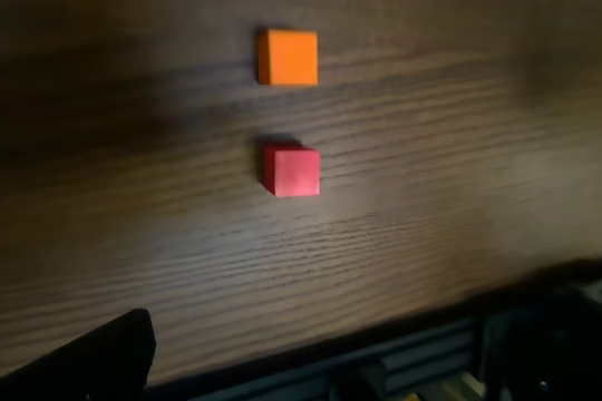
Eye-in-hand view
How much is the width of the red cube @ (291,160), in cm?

3.1cm

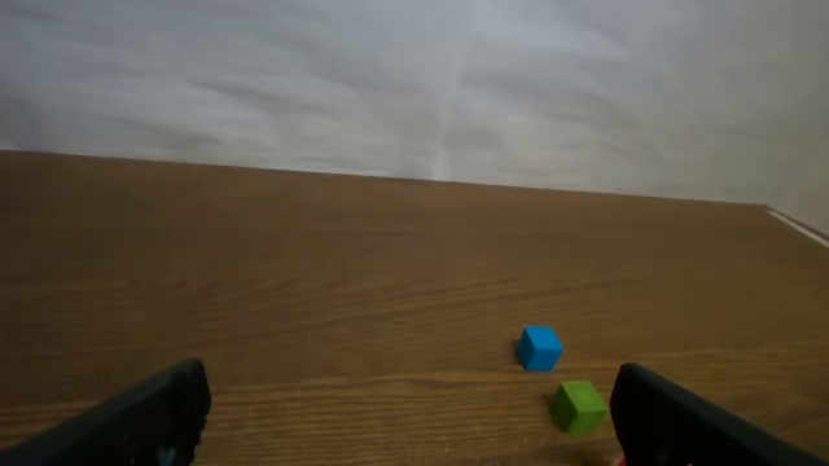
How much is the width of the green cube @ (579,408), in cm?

3.8cm

